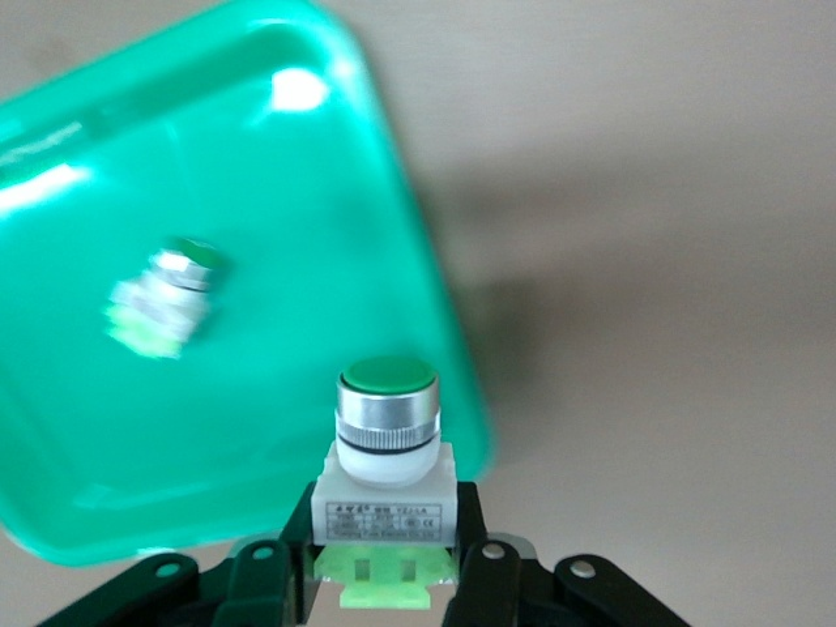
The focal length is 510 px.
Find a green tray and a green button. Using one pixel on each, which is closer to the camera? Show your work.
Green tray: at (233, 133), depth: about 24.9 cm
Green button: at (379, 375), depth: about 14.1 cm
Depths: 14.1 < 24.9
Closer: green button
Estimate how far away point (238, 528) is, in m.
0.325
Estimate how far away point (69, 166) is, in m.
0.264
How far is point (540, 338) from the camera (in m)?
0.278
